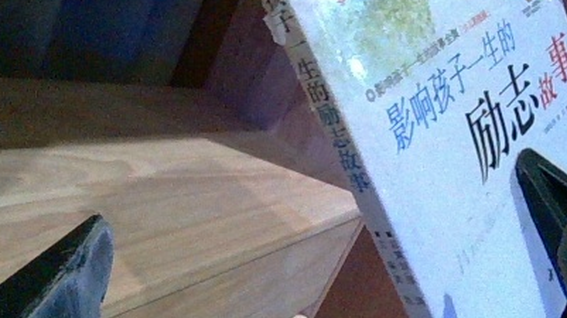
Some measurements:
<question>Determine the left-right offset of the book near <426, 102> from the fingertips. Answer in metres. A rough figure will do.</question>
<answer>Just about 0.03 m right.</answer>
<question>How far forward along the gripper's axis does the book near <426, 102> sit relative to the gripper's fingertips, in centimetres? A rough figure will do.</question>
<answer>7 cm more.</answer>
